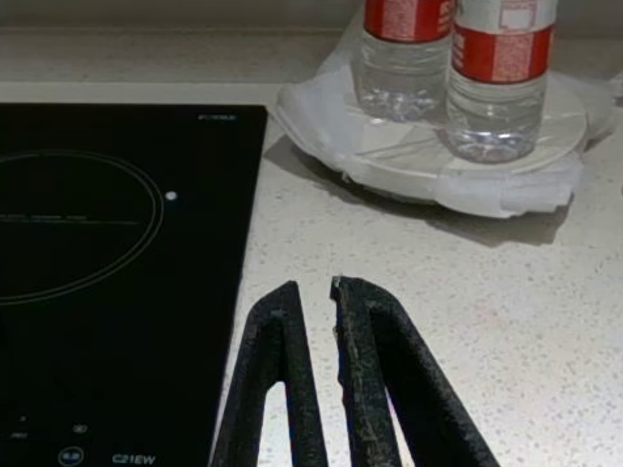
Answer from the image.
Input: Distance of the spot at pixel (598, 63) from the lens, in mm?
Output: 736 mm
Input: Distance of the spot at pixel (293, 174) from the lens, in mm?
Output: 624 mm
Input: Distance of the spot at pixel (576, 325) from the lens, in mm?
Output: 493 mm
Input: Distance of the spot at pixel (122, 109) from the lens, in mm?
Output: 698 mm
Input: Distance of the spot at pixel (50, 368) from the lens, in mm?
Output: 449 mm
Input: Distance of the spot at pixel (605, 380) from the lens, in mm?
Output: 456 mm
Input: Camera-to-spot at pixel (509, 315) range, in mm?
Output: 499 mm
